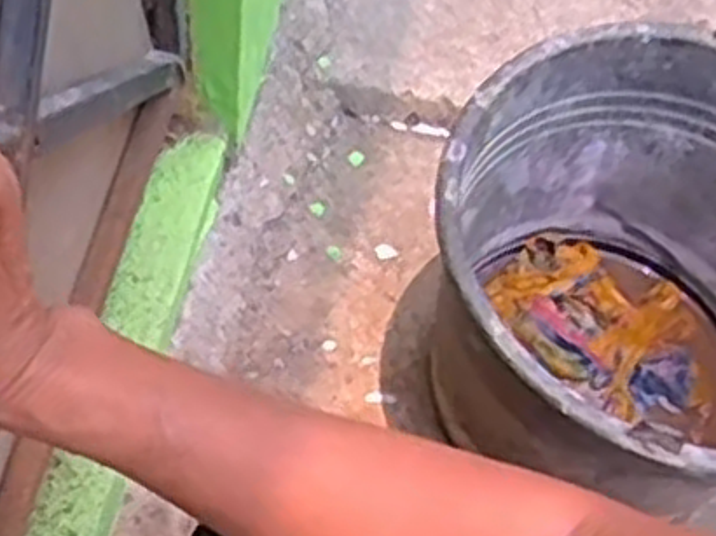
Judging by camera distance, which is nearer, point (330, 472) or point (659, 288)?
point (330, 472)

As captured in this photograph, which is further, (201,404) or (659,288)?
(659,288)

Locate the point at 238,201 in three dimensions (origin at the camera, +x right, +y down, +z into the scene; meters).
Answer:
(-0.100, -0.055, 0.937)

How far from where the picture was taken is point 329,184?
3.206 ft

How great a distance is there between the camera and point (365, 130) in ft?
3.323

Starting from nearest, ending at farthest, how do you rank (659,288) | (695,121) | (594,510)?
1. (594,510)
2. (695,121)
3. (659,288)

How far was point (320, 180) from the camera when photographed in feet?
3.201

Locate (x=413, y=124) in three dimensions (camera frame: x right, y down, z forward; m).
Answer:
(0.049, -0.129, 1.028)

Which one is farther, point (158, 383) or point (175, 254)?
point (175, 254)

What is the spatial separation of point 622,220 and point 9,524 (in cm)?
52.2

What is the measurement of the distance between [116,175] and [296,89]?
274 mm

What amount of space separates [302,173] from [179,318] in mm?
180

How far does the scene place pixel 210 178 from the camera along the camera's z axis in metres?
0.899

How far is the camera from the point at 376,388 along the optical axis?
0.883 metres

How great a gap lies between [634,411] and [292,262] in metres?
0.291

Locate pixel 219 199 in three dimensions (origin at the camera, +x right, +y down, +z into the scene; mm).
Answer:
(-115, -56, 932)

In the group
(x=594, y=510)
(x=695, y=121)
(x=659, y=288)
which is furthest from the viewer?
(x=659, y=288)

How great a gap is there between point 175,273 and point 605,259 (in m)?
0.347

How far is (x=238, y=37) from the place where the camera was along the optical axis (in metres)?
0.823

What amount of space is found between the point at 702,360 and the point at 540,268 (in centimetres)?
14.4

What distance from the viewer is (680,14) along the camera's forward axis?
113.6cm

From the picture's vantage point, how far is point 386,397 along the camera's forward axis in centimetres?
88.0

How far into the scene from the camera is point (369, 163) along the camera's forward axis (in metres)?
0.996
